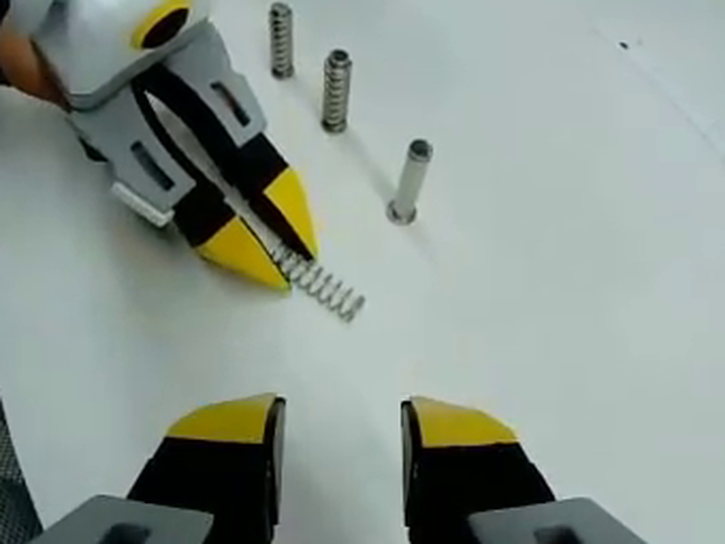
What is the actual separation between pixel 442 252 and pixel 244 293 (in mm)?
109

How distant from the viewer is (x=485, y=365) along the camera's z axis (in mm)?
223

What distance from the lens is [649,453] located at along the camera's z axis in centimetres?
20.7

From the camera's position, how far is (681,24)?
0.426m

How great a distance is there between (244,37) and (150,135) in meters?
0.182

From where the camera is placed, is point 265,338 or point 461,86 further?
point 461,86

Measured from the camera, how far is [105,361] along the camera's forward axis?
0.664ft

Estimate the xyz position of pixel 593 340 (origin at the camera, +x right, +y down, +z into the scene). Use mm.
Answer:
(132, 43, 234)

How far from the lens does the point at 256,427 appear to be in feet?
0.319

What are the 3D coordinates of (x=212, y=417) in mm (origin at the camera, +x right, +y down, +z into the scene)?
(-34, 35, 99)

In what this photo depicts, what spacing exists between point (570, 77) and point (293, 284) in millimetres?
290

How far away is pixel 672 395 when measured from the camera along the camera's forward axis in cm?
22.2

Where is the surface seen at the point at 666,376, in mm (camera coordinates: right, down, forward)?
(185, 70, 227)

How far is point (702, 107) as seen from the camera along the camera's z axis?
0.347 metres

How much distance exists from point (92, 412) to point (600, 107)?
1.344ft

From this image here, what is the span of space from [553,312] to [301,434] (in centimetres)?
14.9

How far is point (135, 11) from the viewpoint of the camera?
0.118 meters

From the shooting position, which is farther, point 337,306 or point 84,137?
point 337,306

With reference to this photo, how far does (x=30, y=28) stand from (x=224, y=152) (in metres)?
0.112

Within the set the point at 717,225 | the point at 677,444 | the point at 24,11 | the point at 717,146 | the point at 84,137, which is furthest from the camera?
the point at 717,146

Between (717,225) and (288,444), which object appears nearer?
(288,444)

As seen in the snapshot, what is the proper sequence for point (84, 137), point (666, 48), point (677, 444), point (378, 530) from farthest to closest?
point (666, 48) → point (677, 444) → point (378, 530) → point (84, 137)

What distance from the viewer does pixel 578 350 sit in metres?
0.231
